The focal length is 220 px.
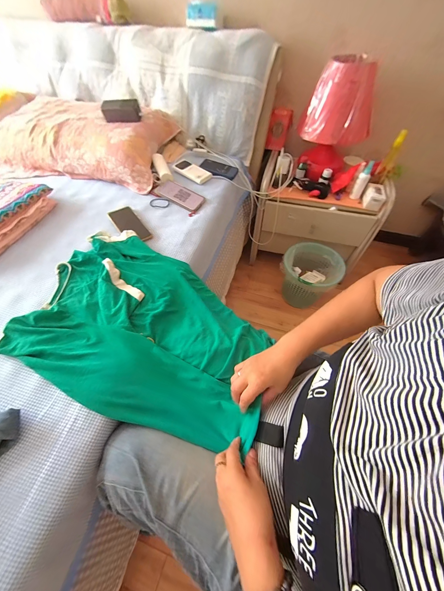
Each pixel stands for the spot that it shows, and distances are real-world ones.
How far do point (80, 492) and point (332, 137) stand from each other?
1221 millimetres

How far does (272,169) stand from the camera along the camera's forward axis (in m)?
0.96

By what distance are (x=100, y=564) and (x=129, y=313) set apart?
1.626 feet

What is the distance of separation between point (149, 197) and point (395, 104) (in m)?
1.06

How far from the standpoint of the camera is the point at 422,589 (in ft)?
0.43

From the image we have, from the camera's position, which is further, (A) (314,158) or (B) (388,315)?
(A) (314,158)

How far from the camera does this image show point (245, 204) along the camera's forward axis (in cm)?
101.5

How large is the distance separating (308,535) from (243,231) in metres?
1.01

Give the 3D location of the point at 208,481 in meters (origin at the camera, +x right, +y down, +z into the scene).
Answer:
(-0.023, 0.308, 0.353)

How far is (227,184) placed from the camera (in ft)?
2.70

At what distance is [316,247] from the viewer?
995 millimetres

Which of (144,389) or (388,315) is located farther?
(144,389)

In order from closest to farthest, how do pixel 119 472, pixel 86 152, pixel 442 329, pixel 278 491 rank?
pixel 442 329 < pixel 278 491 < pixel 119 472 < pixel 86 152

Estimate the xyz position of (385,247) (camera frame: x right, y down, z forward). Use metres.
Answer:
(0.959, -0.279, 1.302)

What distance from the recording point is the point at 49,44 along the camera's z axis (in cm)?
90.1

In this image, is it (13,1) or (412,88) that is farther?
(13,1)

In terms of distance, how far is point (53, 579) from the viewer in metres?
0.33

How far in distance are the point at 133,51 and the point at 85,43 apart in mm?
193

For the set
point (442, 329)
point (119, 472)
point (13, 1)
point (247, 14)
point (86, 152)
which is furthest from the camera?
point (13, 1)

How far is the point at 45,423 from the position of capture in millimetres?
390

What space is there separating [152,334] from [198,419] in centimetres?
20.1

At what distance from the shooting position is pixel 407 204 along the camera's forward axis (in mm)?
1255

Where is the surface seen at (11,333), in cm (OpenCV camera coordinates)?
(-45.2, 8.2, 45.9)
